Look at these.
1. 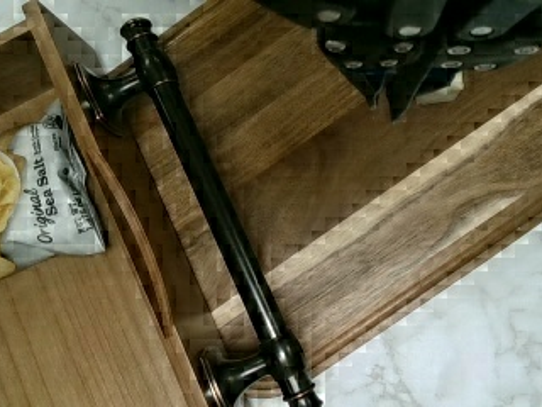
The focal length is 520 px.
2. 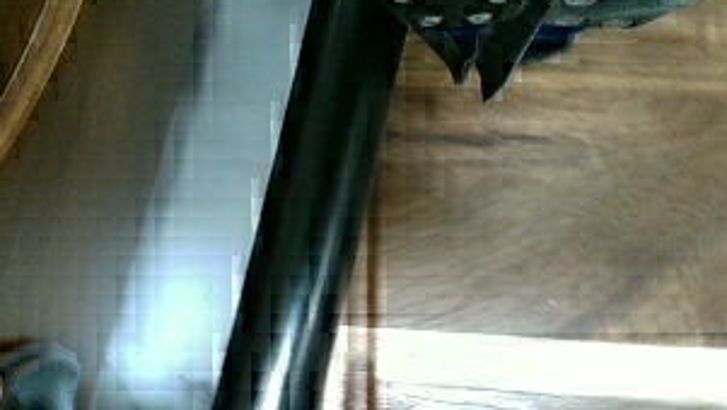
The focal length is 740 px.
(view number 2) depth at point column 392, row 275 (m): 0.217
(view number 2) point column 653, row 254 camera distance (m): 0.222
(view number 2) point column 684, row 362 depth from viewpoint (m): 0.218
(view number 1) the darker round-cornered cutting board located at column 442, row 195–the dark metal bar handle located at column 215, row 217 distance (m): 0.186
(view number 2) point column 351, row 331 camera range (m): 0.214
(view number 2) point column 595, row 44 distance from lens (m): 0.232
